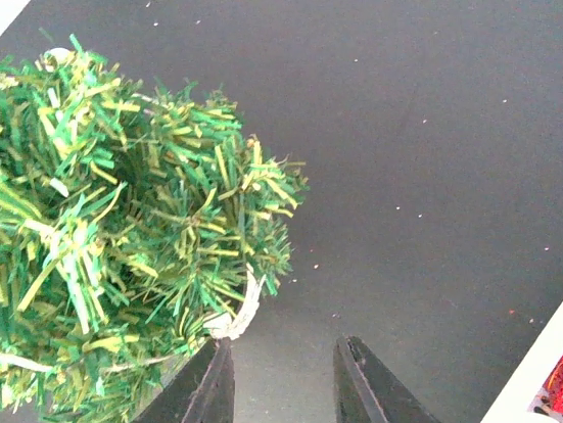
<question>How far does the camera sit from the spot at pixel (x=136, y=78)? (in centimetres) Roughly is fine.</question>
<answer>~49 cm</answer>
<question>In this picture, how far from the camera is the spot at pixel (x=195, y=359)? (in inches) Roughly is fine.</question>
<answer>~3 in</answer>
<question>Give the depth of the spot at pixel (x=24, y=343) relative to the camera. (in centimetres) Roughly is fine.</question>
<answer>~14 cm</answer>
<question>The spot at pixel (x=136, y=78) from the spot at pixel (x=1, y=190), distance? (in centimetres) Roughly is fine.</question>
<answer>~40 cm</answer>
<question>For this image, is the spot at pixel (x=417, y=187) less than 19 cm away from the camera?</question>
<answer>no</answer>
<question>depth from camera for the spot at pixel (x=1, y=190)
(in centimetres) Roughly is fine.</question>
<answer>~13 cm</answer>
